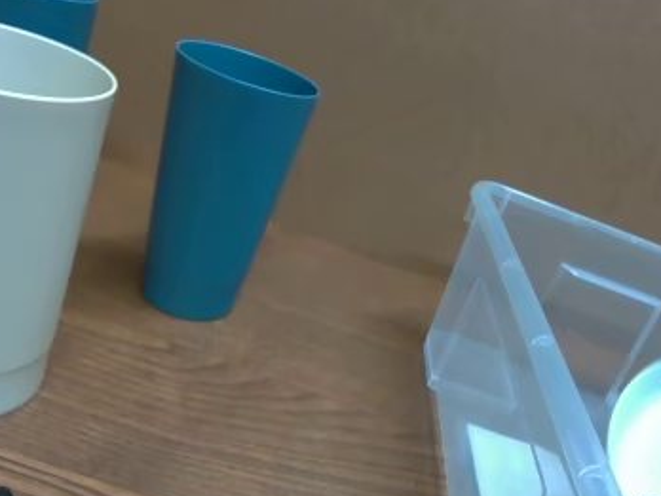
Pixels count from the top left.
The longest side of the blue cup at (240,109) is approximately 7.1 inches.
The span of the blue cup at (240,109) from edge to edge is 2.9 inches.
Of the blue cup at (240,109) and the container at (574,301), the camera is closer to the blue cup.
